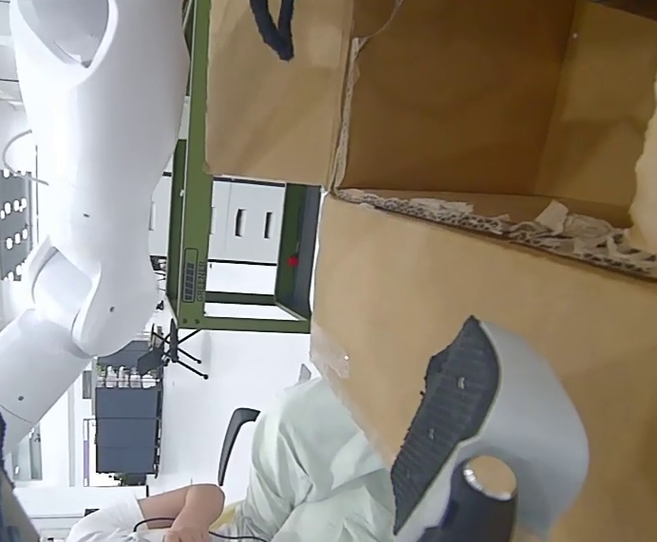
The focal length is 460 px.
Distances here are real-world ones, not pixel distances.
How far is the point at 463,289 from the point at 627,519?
8.8cm

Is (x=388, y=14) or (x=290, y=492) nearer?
(x=388, y=14)

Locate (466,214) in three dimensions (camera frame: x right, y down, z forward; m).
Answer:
(0.053, -0.022, 0.197)

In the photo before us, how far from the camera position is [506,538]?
71 millimetres

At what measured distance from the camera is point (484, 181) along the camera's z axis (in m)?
0.35

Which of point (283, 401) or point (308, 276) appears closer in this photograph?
point (283, 401)

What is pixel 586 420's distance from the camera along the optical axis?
13.4 cm

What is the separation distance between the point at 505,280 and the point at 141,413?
5.53 meters

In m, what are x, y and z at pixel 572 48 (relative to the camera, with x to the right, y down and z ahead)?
(0.155, -0.143, 0.336)

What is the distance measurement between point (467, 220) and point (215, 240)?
1.84 meters

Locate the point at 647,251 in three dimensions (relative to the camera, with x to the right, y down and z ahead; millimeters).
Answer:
(83, -5, 136)

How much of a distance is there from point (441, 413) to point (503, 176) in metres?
0.29

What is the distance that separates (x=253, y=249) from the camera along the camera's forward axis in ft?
6.55

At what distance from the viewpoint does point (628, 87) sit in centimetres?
29.8

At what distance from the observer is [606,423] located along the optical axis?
0.424ft

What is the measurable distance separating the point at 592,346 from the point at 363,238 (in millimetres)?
137

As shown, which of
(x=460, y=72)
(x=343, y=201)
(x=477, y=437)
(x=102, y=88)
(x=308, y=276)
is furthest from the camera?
(x=308, y=276)

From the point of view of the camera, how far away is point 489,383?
3.49 inches

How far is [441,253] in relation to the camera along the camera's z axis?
19.6cm

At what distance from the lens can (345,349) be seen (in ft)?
0.89

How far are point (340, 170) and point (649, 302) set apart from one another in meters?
0.21

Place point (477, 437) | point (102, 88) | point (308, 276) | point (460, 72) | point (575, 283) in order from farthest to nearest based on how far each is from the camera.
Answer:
point (308, 276) > point (460, 72) > point (102, 88) > point (575, 283) > point (477, 437)

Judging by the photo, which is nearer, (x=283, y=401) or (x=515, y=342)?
(x=515, y=342)
